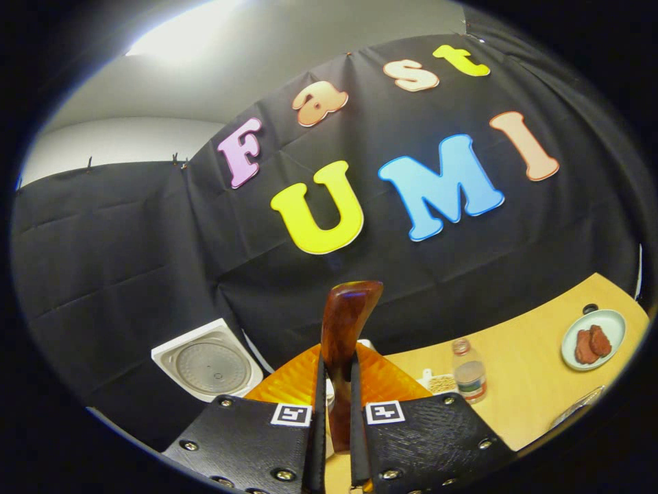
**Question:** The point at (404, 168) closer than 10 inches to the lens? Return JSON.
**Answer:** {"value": false}

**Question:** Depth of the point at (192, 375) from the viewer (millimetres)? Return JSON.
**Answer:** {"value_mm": 360}

